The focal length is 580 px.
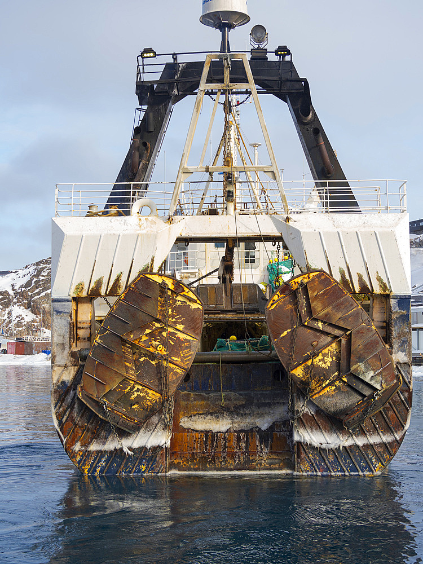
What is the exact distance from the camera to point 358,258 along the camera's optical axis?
10531 mm

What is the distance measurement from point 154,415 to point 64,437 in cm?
156

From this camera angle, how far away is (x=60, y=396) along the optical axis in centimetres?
1021

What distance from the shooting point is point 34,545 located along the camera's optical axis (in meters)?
7.19

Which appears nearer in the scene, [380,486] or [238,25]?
[380,486]

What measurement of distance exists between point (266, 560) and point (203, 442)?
11.9 ft

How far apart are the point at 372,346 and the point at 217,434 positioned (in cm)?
312

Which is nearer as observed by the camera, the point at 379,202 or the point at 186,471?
the point at 186,471

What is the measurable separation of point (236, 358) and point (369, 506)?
3347 millimetres

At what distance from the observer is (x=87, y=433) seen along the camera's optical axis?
9.78 m

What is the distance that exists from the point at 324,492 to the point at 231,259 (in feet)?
23.4

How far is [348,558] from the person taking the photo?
6.81 metres

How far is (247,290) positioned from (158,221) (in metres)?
4.82

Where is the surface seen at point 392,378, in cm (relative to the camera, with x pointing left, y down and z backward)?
(-291, 155, -937)

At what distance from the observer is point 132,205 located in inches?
472

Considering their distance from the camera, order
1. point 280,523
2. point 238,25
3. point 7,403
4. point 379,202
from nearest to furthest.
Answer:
point 280,523 < point 379,202 < point 238,25 < point 7,403

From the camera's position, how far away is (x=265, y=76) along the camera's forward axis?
1978 centimetres

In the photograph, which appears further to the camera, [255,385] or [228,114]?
[228,114]

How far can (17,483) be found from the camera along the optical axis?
10.3 meters

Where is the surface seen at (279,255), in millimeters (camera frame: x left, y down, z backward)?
(-2387, -921, -20406)

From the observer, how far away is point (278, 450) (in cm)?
1021

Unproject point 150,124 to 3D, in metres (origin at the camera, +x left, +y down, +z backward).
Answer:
(2.05, -5.33, -19.62)

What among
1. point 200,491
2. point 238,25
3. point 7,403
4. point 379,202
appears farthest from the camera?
point 7,403
